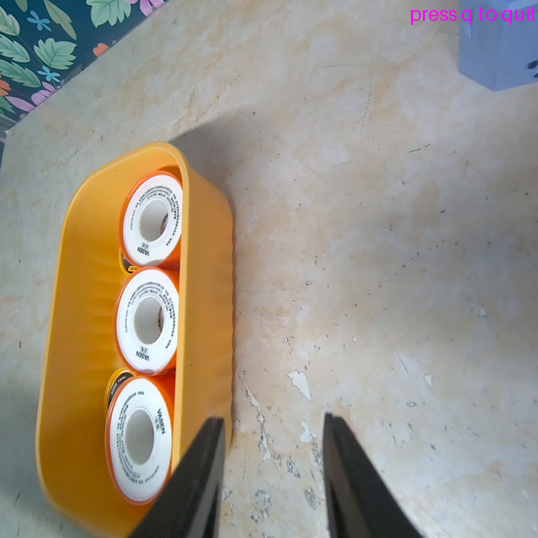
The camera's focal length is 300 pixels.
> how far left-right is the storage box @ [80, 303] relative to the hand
Left 6.6 inches.
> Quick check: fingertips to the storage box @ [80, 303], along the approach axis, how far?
6.6 inches.
